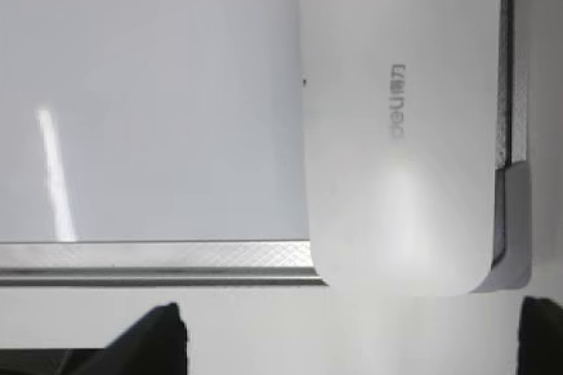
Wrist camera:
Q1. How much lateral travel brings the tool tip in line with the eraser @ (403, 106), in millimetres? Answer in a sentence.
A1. The sideways correction needed to align the end effector with the eraser @ (403, 106) is 22 millimetres to the right.

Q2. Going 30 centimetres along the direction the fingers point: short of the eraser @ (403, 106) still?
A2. no

